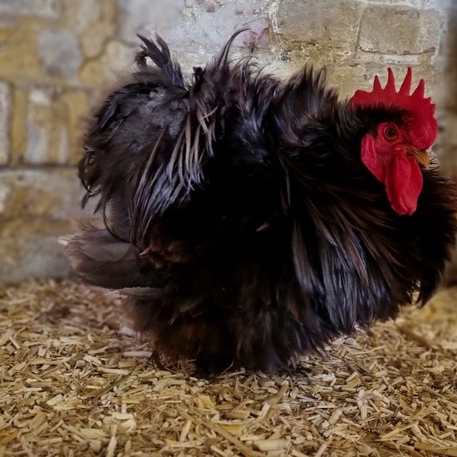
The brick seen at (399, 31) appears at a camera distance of 107.9 cm.
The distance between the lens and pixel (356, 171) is 99.3 cm.
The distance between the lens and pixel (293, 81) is 103.1 cm.
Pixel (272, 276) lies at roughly 96.2 cm from the camera.
